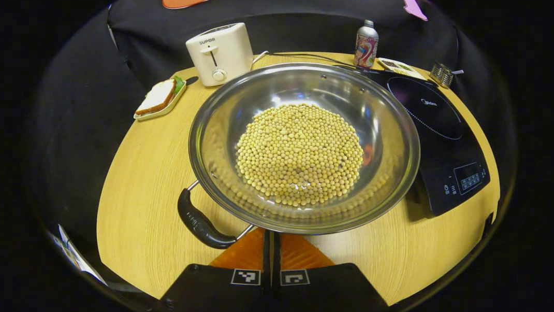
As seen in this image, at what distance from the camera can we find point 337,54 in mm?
443

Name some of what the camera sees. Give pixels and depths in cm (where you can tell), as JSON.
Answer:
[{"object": "pot", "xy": [303, 146]}, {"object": "induction cooktop", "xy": [443, 138]}, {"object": "bench", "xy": [141, 214], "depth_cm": 17.9}]

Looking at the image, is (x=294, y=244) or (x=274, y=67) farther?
(x=274, y=67)

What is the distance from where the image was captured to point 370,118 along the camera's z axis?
193mm

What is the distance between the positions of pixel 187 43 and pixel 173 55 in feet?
1.183

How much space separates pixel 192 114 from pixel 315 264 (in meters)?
0.345

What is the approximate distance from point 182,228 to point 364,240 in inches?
8.74

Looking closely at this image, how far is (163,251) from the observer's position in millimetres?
148

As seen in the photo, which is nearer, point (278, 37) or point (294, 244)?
point (294, 244)

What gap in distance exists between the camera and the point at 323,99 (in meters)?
0.233

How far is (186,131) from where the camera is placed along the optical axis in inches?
10.86

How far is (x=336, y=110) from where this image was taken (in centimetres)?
22.9

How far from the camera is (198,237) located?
0.114 metres

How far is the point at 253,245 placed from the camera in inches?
4.04

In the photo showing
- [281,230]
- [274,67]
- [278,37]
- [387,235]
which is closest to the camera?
[281,230]

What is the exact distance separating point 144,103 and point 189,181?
29.9 cm

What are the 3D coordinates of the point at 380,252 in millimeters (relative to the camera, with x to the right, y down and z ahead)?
(118, 124, 130)

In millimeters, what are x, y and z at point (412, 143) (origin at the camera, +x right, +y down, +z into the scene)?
(139, -15, 127)
